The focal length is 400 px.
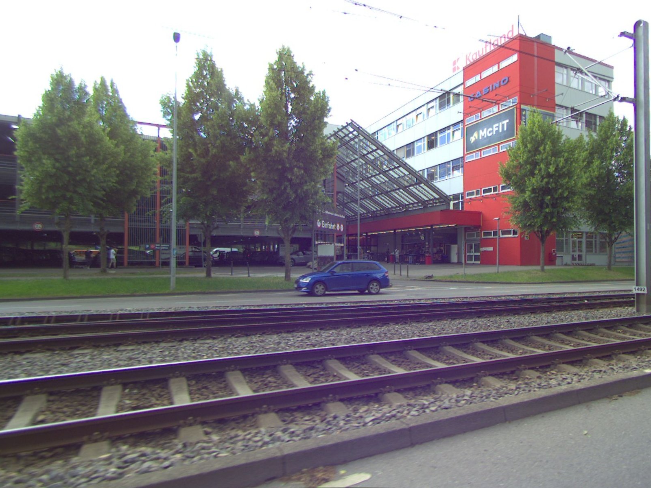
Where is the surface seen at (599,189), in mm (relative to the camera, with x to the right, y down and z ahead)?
(23302, -4472, 32921)

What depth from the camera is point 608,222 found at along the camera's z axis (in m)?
32.3

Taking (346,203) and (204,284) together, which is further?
(346,203)

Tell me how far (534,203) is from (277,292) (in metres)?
21.7

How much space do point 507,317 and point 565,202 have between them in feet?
76.8

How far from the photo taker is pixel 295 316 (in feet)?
28.6

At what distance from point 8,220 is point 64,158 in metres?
15.5

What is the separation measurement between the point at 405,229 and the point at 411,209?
10.1m

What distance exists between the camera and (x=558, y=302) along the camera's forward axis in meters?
10.7

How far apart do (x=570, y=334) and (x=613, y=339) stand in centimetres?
120

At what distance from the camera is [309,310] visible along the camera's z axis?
31.4 feet

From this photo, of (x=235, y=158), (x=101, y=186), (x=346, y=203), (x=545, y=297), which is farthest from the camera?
(x=346, y=203)

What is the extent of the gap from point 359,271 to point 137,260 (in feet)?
80.7

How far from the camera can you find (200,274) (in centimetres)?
2313

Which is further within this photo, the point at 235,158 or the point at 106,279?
the point at 235,158

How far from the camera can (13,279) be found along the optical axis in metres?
19.2

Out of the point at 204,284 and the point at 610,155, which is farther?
the point at 610,155

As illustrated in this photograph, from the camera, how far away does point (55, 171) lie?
64.6ft

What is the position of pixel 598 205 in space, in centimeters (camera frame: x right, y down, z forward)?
(2355, -316, 3335)

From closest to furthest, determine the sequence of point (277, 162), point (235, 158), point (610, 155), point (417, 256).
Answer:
point (277, 162) < point (235, 158) < point (610, 155) < point (417, 256)

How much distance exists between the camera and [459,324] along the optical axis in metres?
7.79

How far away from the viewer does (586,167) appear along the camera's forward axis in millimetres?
33241

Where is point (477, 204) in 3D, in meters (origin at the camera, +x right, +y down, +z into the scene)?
(16.90, -4.20, 43.77)
